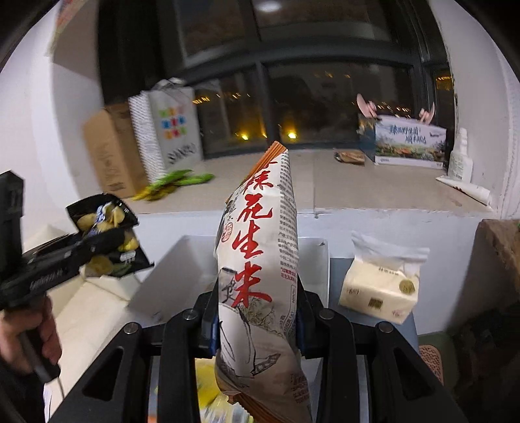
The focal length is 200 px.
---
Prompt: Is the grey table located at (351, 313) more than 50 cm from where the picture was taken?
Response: No

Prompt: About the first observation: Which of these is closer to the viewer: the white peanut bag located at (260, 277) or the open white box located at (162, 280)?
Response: white peanut bag

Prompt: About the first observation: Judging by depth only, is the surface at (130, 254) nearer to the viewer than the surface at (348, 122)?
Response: Yes

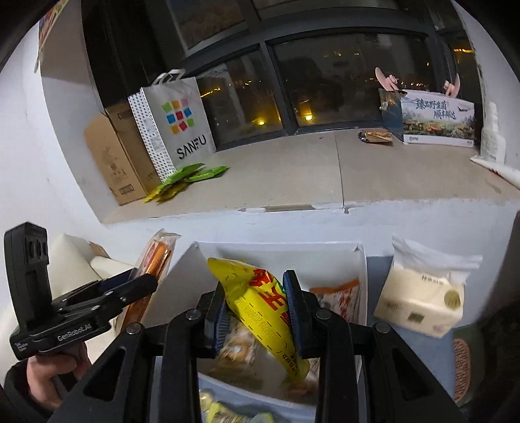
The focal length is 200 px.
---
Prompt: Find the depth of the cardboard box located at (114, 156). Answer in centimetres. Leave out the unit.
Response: 58.6

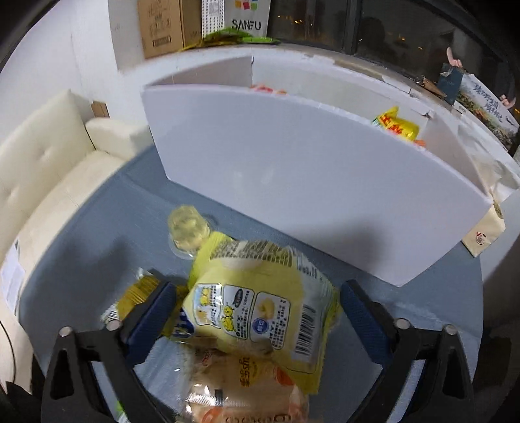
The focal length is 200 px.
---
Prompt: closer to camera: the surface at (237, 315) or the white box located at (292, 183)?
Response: surface at (237, 315)

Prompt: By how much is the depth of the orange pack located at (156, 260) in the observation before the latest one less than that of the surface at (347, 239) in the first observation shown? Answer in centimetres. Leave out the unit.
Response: 20.8

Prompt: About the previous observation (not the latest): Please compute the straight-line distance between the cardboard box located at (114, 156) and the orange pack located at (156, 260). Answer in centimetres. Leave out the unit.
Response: 66.2

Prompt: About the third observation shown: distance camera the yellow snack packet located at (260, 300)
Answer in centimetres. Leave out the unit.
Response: 8.7

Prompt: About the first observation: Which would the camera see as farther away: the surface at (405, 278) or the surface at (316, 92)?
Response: surface at (316, 92)

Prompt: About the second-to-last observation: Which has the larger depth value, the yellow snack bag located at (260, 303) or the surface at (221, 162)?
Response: surface at (221, 162)

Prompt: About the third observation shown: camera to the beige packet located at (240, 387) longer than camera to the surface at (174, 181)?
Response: No

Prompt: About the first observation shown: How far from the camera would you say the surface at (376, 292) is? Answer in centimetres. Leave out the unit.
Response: 25.4

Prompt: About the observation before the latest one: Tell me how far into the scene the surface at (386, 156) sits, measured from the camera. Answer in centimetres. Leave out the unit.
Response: 38.5

